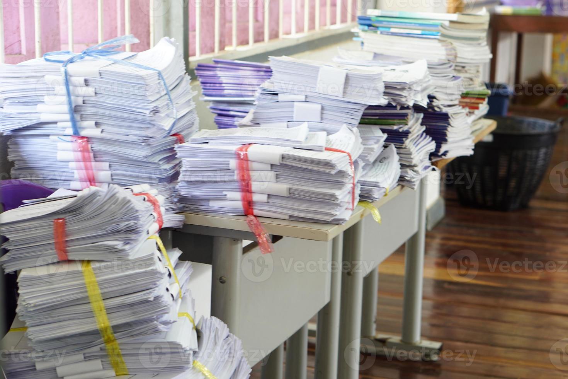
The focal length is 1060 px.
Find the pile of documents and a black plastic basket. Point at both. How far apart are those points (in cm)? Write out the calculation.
Pile of documents: at (271, 172), depth ≈ 161.8 cm
Black plastic basket: at (506, 164), depth ≈ 393.0 cm
Gap in the image plane ≈ 84.9 cm
Depth gap = 393.0 - 161.8 = 231.2 cm
Distance = √(gap in the image plane² + depth gap²) = √(84.9² + 231.2²) = 246.3 cm
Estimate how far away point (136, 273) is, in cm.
144.7
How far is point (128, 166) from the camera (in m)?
1.656
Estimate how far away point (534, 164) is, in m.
3.924
